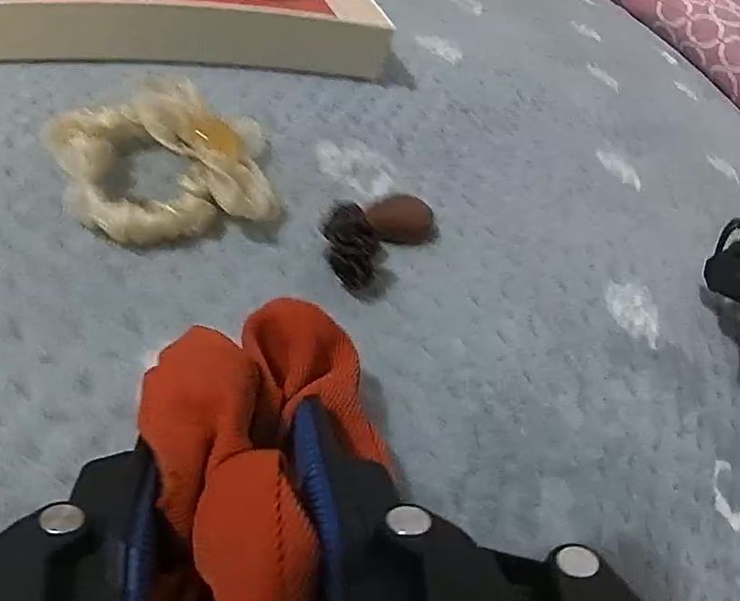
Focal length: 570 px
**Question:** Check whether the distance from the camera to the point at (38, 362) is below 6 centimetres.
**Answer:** No.

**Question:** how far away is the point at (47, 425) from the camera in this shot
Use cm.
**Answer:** Approximately 12.9 centimetres.

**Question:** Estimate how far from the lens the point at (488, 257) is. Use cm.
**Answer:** Approximately 23.7 centimetres.

